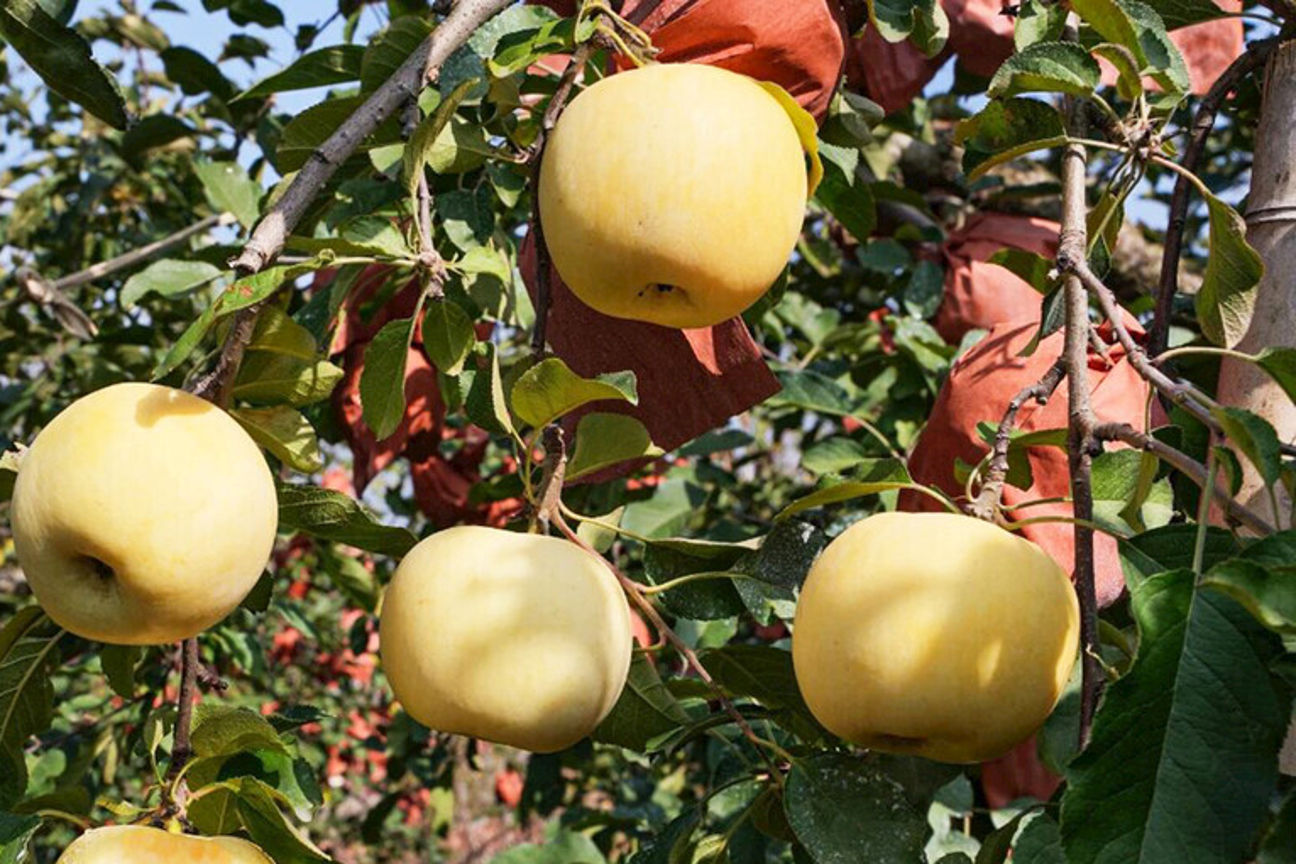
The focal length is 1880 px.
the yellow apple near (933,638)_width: 3.1 in
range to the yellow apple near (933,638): 20.2 in
